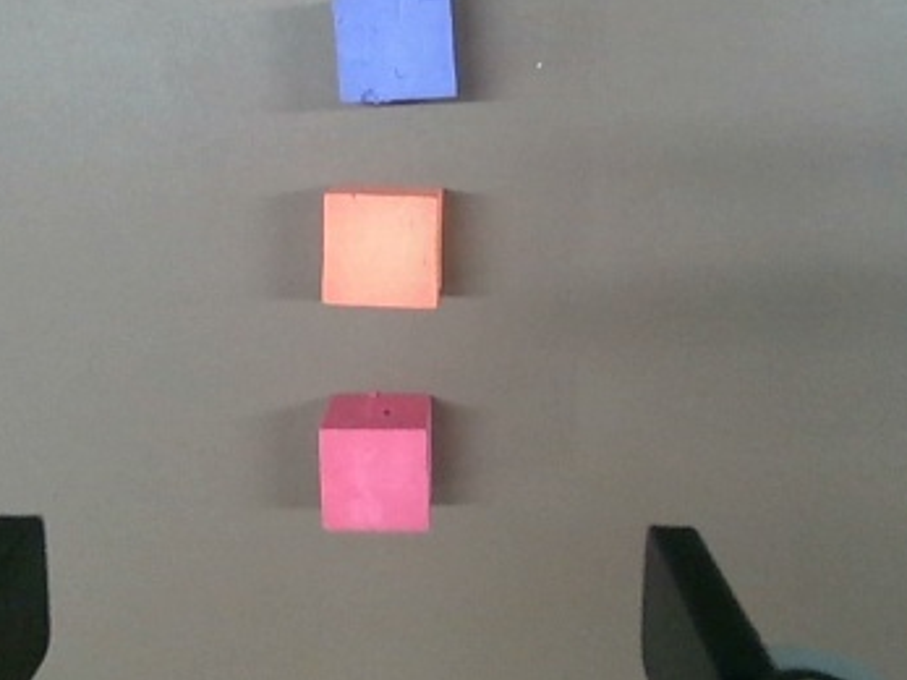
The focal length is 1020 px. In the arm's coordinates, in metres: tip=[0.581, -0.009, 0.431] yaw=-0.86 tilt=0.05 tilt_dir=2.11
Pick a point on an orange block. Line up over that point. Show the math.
Orange block: at (382, 234)
Spot straight below the gripper: (426, 259)
Gap right in the picture ≈ -0.023 m
Gap up in the picture ≈ 0.013 m
Picture right, in the arm's axes = (cos(yaw), sin(yaw)) = (cos(-0.86), sin(-0.86)) = (0.652, -0.758)
Picture up, in the arm's axes = (-sin(yaw), cos(yaw)) = (0.758, 0.652)
Move = gap right × picture right + gap up × picture up = -0.023 × (0.652, -0.758) + 0.013 × (0.758, 0.652) = (-0.005, 0.026) m
Goal = tip + move = (0.581, -0.009) + (-0.005, 0.026) = (0.576, 0.017) m
Length of the move = √((-0.005)² + 0.026²) = 0.026 m
Lined up before moving (within 0.02 m)? 0.026 ≥ 0.02, so no
